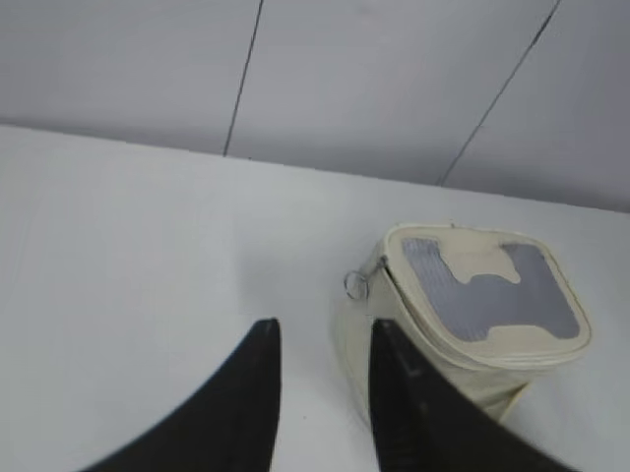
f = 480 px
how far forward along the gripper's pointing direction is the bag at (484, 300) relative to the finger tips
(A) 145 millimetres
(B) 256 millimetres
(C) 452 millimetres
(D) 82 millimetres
B
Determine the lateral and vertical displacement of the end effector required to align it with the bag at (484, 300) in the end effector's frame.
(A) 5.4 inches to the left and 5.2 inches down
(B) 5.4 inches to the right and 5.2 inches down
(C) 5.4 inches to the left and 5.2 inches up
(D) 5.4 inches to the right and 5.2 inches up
B
